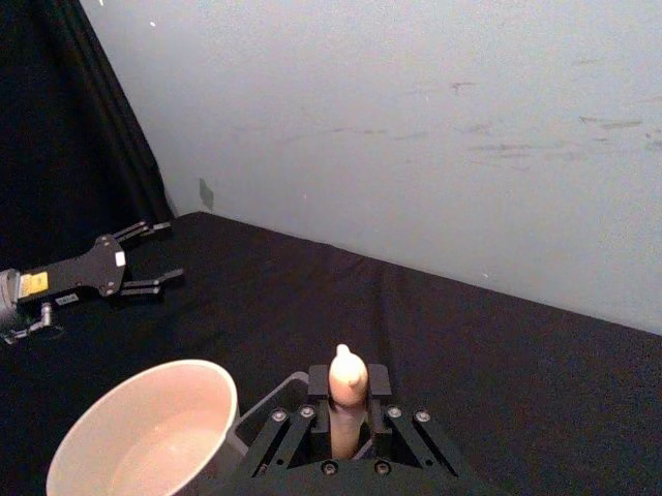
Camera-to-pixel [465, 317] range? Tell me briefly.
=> The distance from the camera to pixel [465, 317] is 418 mm.
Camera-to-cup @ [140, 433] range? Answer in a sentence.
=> The distance from the camera to the cup @ [140, 433] is 336 mm.
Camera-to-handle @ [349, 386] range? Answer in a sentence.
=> The distance from the camera to the handle @ [349, 386] is 147 mm.
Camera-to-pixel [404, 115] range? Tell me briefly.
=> The distance from the camera to pixel [404, 115] is 431 mm.
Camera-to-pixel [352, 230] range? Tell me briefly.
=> The distance from the camera to pixel [352, 230] is 587 mm.
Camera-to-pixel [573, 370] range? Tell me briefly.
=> The distance from the camera to pixel [573, 370] is 334 mm.
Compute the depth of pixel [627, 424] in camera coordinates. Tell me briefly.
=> Looking through the camera, pixel [627, 424] is about 286 mm away.
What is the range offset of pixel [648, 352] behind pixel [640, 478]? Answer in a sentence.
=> The offset in depth of pixel [648, 352] relative to pixel [640, 478] is 75 mm.
